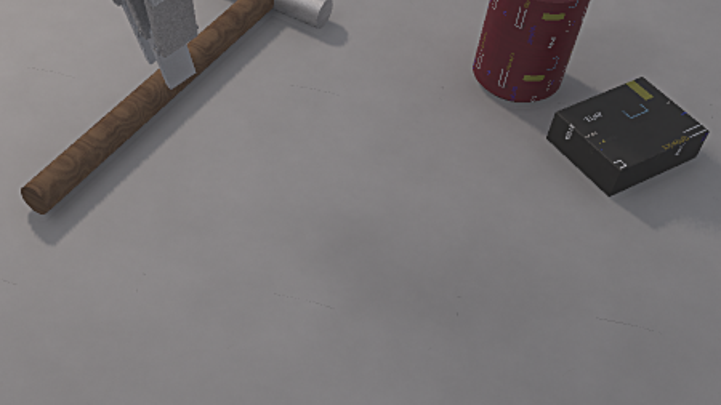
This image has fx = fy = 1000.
nearest pick (the jar at [535, 13], the surface at [156, 349]) = The surface at [156, 349].
the box at [625, 135] depth (from camera) = 77 cm.
true distance the jar at [535, 13] to the hammer at [154, 90] = 29 cm.
closer: the hammer at [154, 90] or the surface at [327, 325] = The surface at [327, 325].
the surface at [223, 284] z-depth = 66 cm.
the surface at [52, 396] camera depth = 59 cm.
range to the surface at [298, 327] = 65 cm.
estimated 3D distance, the surface at [298, 327] to the box at [625, 135] = 29 cm.
